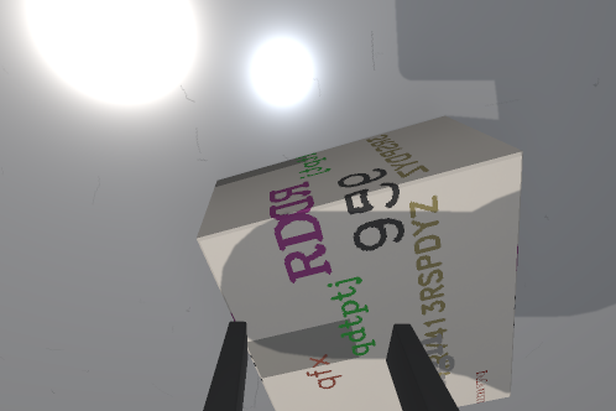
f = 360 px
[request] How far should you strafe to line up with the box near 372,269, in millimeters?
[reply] 19mm to the right
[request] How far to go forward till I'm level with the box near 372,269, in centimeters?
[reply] 3cm
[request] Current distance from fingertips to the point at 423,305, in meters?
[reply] 0.05m
